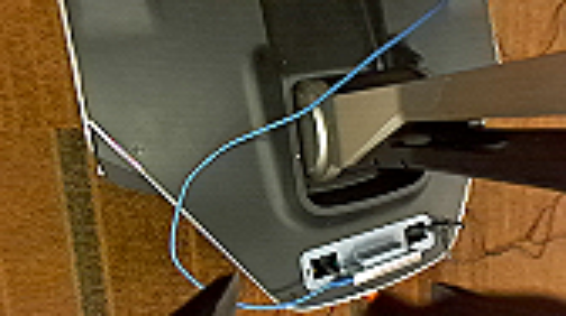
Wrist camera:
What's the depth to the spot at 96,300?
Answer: I'd estimate 0.623 m.
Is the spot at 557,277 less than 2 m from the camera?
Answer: Yep.
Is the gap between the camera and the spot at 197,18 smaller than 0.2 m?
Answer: Nope.
